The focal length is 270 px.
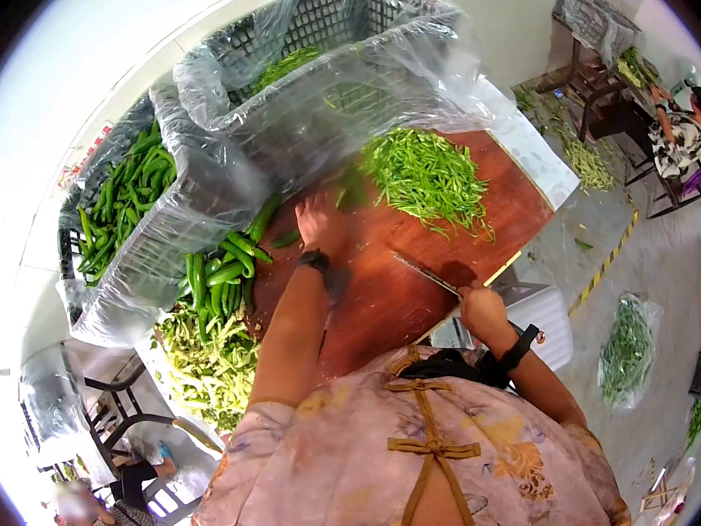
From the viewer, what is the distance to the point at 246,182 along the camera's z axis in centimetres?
47.7

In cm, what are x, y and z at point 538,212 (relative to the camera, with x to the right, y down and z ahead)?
(43.8, -12.5, 51.0)

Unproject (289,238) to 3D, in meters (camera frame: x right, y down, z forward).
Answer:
(-0.128, -0.052, 0.557)

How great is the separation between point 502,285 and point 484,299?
0.975 m

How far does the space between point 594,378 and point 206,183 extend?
6.976ft

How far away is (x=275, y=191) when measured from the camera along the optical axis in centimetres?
54.8

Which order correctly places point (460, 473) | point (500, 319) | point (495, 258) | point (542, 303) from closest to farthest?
point (460, 473) < point (500, 319) < point (495, 258) < point (542, 303)

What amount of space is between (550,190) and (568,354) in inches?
23.01

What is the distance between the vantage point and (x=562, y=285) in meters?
1.153

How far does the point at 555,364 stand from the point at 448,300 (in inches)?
22.63

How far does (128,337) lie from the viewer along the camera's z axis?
0.444 metres

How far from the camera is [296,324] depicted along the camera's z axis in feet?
1.108

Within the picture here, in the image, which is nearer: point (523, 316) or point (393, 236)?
point (393, 236)

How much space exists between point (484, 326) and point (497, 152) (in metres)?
0.443

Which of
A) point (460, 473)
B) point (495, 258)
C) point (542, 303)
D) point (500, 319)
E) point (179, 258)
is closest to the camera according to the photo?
point (460, 473)

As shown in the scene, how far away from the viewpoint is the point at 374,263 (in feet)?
1.708

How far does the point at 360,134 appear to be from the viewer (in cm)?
54.2

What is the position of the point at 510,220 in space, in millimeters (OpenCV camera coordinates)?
(355, -100, 519)

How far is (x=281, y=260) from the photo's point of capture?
1.800 ft

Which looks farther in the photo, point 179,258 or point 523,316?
point 523,316

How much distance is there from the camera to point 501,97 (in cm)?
54.1

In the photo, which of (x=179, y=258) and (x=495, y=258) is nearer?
(x=179, y=258)

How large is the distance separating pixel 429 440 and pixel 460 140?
608 millimetres
